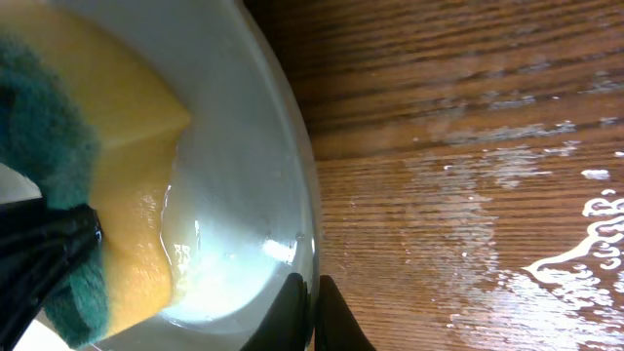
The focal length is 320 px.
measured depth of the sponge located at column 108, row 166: 4.2 in
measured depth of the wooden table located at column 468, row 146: 3.9 in
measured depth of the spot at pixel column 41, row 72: 3.6 in
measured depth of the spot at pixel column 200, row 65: 4.4 in
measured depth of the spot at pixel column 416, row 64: 3.7 in
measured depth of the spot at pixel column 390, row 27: 3.7 in
